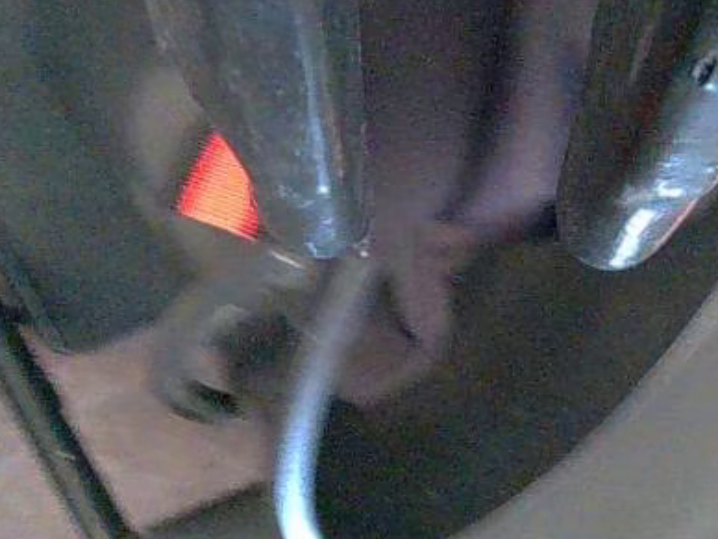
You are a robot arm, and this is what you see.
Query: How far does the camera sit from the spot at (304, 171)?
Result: 7.5cm
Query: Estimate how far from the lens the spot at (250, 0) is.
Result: 5.8cm
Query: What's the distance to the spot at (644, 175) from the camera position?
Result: 7.3cm
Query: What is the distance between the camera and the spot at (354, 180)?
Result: 8.1cm
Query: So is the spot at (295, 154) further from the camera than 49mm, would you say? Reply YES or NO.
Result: YES
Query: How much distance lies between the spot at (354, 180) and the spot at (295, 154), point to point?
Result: 1.1cm
